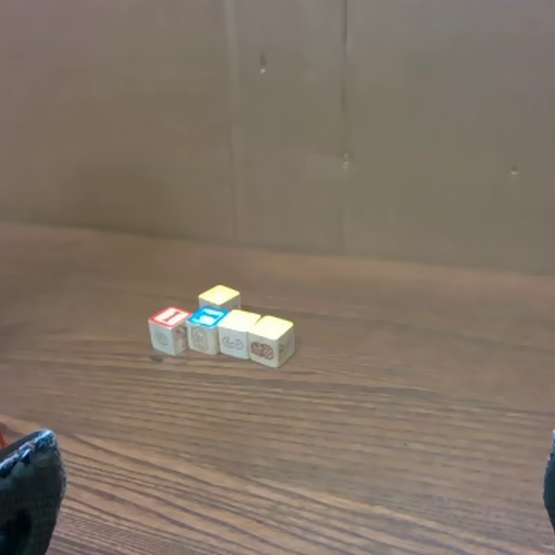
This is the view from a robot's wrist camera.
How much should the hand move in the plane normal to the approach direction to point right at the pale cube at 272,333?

left 0.026 meters; down 0.150 meters

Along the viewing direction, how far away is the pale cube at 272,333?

approx. 0.425 meters

